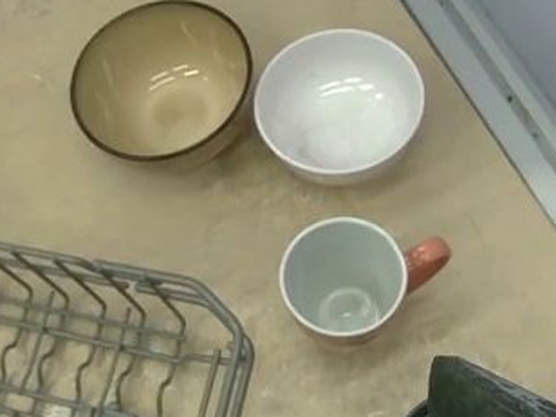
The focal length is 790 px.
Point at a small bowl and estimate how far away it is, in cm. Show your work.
Location: (338, 89)
Endpoints: (255, 106), (423, 106)
Size in the image = 423 - 255 = 168 px
Real size ≈ 11.0 cm
Distance = focal length · real size / size in the image = 790 · 11.0 / 168 = 51.7 cm
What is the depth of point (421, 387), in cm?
47.8
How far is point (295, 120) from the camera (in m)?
0.551
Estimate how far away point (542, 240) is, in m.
0.500
